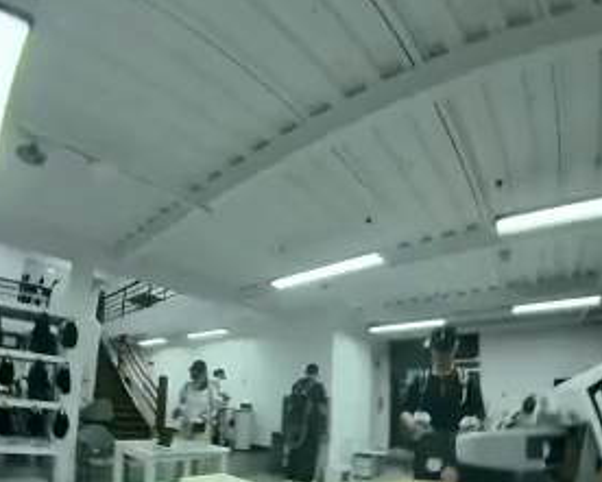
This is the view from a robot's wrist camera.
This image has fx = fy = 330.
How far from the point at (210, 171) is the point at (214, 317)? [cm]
355.9 cm

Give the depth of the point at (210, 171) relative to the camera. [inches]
104.9 in

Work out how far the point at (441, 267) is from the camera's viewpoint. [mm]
4392 mm

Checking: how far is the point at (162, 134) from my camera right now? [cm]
225.1 cm

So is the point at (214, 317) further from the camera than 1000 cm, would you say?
no

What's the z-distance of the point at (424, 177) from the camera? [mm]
2838 mm

